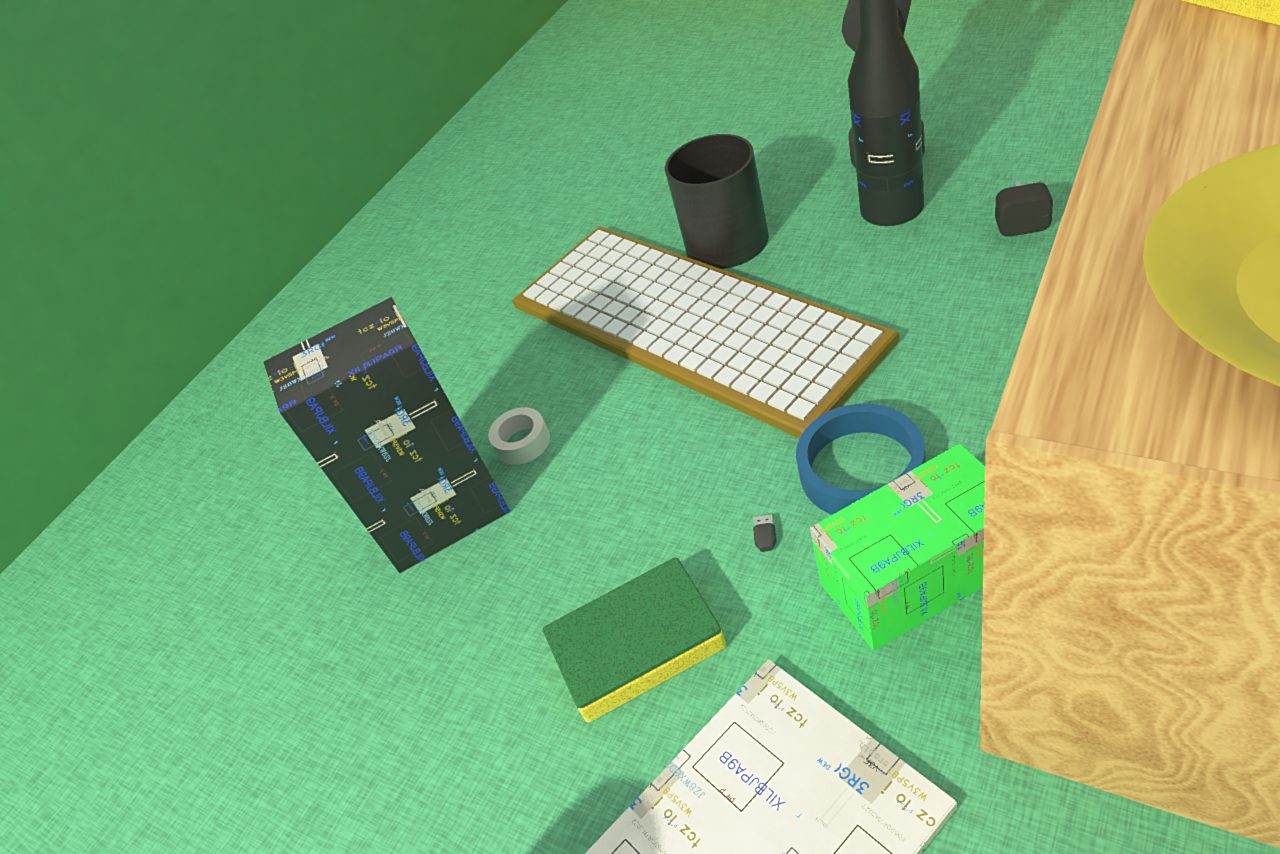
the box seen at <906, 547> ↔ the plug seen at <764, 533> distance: 12.8 cm
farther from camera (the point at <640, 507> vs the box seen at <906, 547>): the point at <640, 507>
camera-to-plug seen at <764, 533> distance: 69.8 cm
